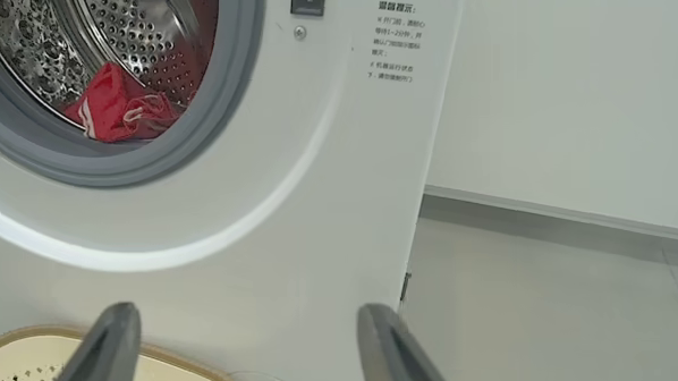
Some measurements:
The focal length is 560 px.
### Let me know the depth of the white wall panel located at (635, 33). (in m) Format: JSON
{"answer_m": 0.876}

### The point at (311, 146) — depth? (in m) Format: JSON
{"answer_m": 0.400}

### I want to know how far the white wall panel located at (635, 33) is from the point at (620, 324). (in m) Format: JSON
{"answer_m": 0.395}

